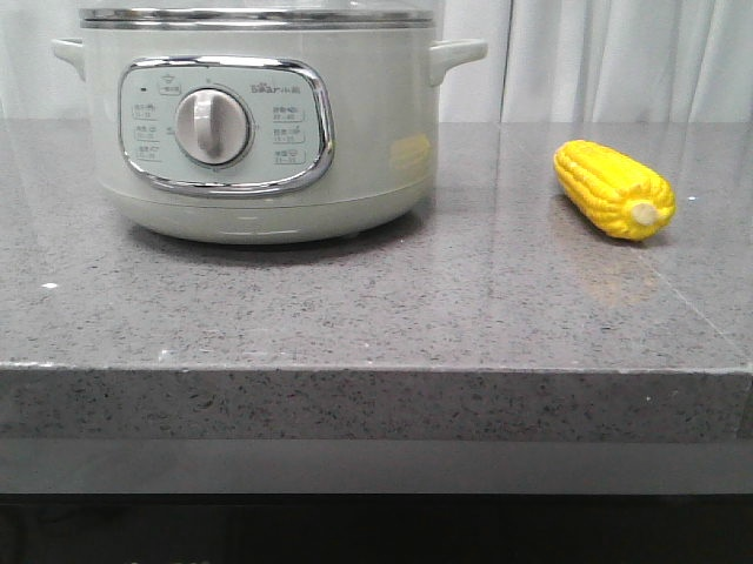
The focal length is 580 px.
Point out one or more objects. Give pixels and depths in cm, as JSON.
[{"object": "yellow corn cob", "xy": [619, 195], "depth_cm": 36.6}, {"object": "white pleated curtain", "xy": [544, 61], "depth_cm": 81.3}, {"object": "pale green electric cooking pot", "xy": [206, 135], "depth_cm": 29.7}]
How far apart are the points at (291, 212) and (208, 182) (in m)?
0.048
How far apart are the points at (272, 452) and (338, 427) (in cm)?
5.1
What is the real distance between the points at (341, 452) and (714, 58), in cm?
79.9
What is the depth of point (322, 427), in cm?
26.4
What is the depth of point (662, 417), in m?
0.259
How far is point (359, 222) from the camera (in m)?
0.361
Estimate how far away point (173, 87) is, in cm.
30.8
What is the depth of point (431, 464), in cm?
29.7
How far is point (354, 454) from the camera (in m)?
0.294
